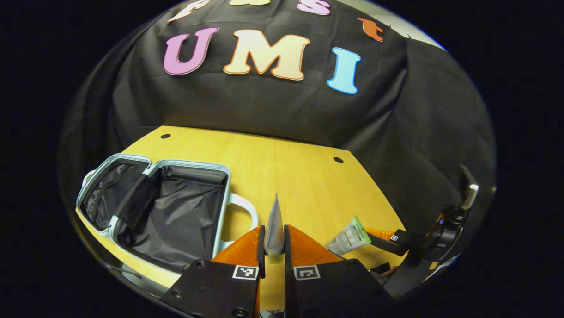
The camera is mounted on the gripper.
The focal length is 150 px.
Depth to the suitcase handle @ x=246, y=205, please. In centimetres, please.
29.1
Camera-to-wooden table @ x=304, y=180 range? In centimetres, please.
48.8
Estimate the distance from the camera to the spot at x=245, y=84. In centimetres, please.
57.0
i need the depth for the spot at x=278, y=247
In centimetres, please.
9.4
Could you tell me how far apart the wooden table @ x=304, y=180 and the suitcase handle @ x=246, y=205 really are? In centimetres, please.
24.9
